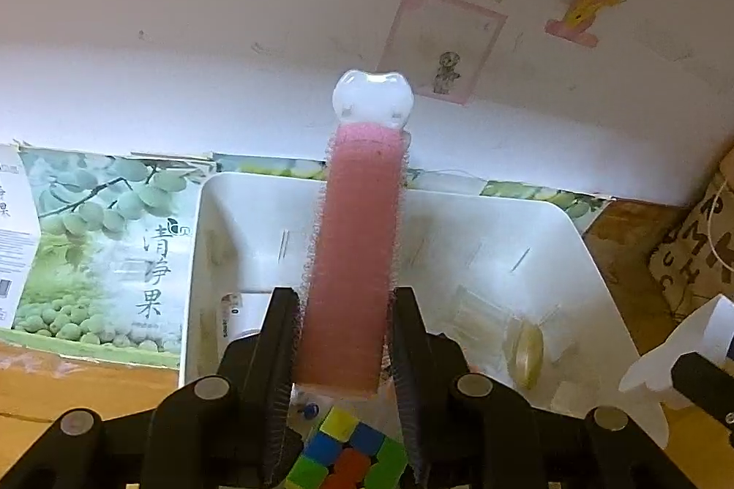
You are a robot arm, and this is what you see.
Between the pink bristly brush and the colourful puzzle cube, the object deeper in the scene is the colourful puzzle cube.
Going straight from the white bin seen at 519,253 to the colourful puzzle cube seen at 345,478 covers 27.9 cm.
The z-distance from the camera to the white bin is 40.4 cm.
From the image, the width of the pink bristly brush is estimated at 2.1 cm.
